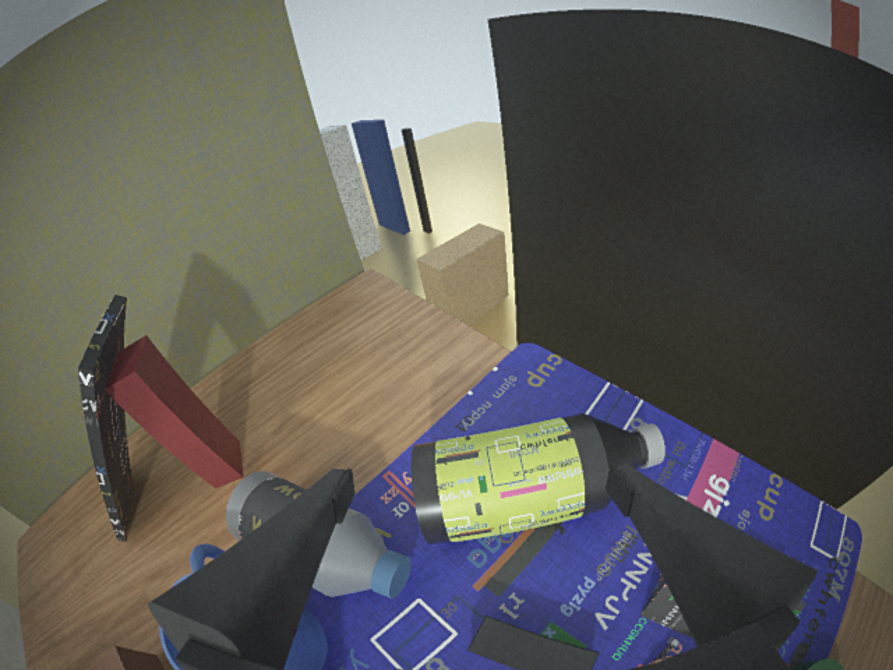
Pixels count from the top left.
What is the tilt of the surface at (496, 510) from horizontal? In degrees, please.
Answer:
51 degrees
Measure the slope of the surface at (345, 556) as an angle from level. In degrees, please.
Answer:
37 degrees
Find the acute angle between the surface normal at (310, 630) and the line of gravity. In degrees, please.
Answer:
90 degrees
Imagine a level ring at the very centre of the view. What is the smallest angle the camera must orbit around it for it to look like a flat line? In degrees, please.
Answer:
43 degrees
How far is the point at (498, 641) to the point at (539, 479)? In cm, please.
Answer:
10.5 cm
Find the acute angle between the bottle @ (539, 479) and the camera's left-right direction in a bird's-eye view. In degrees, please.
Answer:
5 degrees
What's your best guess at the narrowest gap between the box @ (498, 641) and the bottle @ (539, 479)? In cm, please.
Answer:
5.1 cm
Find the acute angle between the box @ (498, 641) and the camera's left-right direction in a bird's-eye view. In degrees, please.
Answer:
27 degrees
